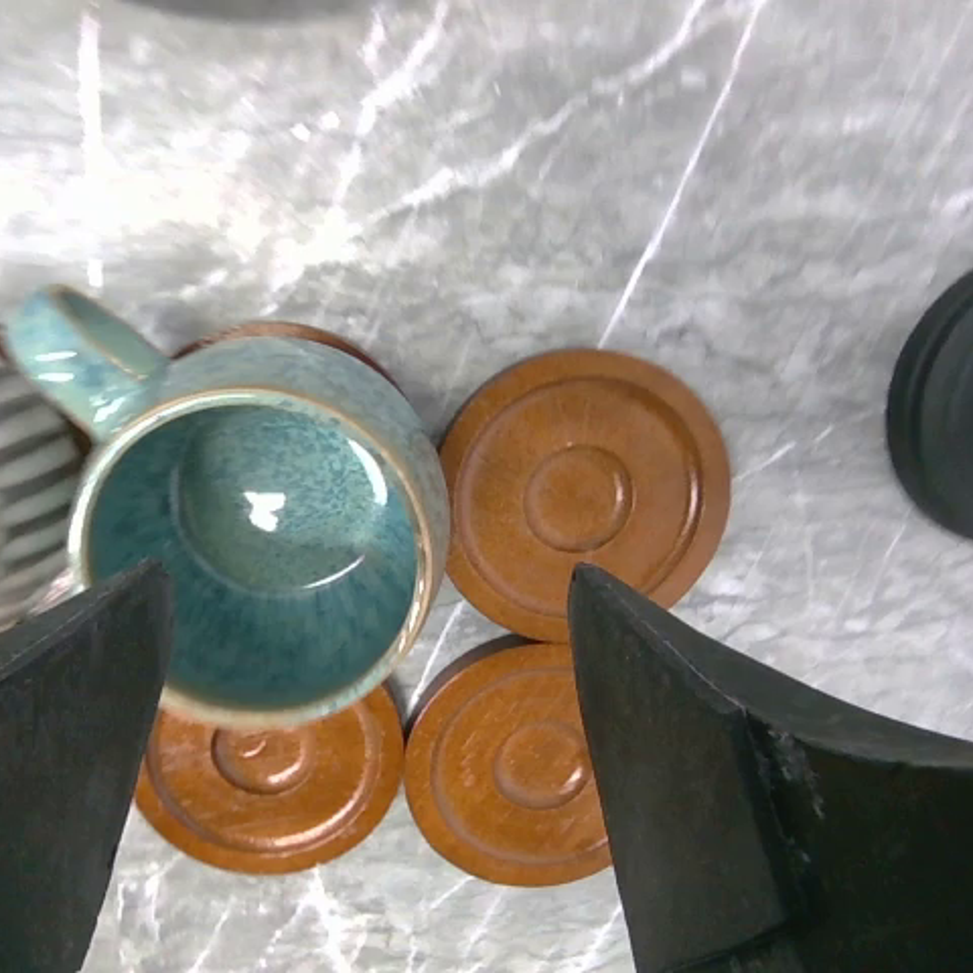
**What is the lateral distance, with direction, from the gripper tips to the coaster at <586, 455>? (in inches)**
2.9 inches to the right.

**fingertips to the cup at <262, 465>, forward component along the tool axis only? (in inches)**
3.9 inches.

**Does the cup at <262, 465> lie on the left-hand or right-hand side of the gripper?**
Left.

